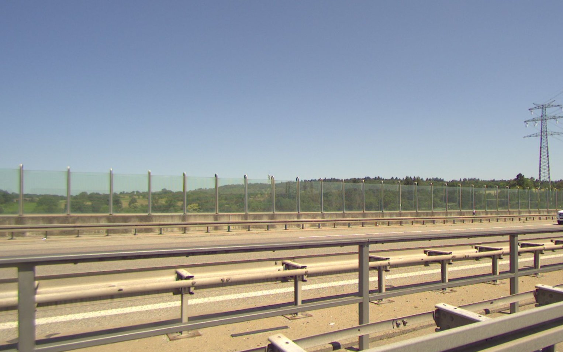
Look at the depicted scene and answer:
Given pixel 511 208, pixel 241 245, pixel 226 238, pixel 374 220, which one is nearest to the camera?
pixel 241 245

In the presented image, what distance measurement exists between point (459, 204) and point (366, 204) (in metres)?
11.7

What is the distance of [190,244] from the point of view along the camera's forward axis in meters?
14.6

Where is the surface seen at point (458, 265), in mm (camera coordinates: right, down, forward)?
(4206, 2032, 8229)

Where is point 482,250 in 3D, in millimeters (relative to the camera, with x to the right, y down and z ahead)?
(3399, 1208, 5836)

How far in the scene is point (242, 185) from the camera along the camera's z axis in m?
24.6

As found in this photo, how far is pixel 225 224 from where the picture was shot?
23.8 meters

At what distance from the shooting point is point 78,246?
14.4 meters

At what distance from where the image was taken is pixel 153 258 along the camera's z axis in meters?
10.4

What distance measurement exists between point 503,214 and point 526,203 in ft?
22.5

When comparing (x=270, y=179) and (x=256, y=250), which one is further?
(x=270, y=179)

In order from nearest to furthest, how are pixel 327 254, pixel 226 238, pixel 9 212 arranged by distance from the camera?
pixel 327 254 → pixel 226 238 → pixel 9 212

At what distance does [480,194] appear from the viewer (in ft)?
118

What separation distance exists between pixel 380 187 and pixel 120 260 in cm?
2331

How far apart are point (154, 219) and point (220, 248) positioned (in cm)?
1034

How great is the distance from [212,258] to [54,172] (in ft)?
45.7

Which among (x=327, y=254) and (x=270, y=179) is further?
(x=270, y=179)

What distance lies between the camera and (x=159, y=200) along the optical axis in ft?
73.0

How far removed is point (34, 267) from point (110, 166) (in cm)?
1290

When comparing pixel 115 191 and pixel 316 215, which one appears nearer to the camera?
pixel 115 191

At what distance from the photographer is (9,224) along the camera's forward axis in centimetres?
1807

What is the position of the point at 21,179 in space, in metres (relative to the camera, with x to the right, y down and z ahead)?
(-13.10, 0.23, 19.51)

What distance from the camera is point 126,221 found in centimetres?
2021
